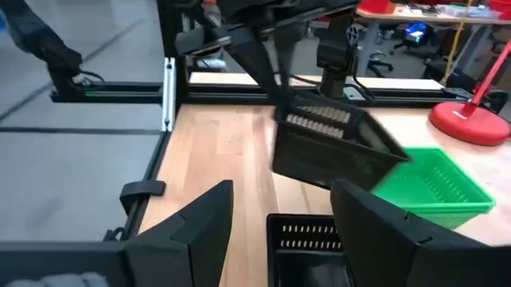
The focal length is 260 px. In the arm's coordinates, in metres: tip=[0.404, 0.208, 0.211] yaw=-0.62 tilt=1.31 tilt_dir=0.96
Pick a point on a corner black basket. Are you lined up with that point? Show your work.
Corner black basket: pixel (307, 260)
Where the gripper would land if it went straight down: below the picture
Offset right in the picture: about 0.045 m
Offset up in the picture: about 0.088 m
Picture right, in the arm's axes = (cos(yaw), sin(yaw)) = (cos(-0.62), sin(-0.62)) = (0.814, -0.581)
Picture up, in the arm's axes = (-sin(yaw), cos(yaw)) = (0.581, 0.814)
Move = offset right * picture right + offset up * picture up = 0.045 * (0.814, -0.581) + 0.088 * (0.581, 0.814) = (0.088, 0.045) m
New position = tip + move = (0.404, 0.208) + (0.088, 0.045) = (0.492, 0.253) m
Distance to move = sqrt(0.088^2 + 0.045^2) = 0.099 m
Lined up (within 0.02 m)? 0.099 >= 0.02, so no
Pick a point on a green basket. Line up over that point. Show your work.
Green basket: pixel (428, 186)
Where the gripper would land if it went straight down: below the picture
Offset right in the picture: about 0.246 m
Offset up in the picture: about 0.204 m
Picture right, in the arm's axes = (cos(yaw), sin(yaw)) = (cos(-0.62), sin(-0.62)) = (0.814, -0.581)
Picture up, in the arm's axes = (-sin(yaw), cos(yaw)) = (0.581, 0.814)
Move = offset right * picture right + offset up * picture up = 0.246 * (0.814, -0.581) + 0.204 * (0.581, 0.814) = (0.319, 0.023) m
New position = tip + move = (0.404, 0.208) + (0.319, 0.023) = (0.723, 0.231) m
Distance to move = sqrt(0.319^2 + 0.023^2) = 0.320 m
Already lined up (within 0.02 m)? 0.320 >= 0.02, so no
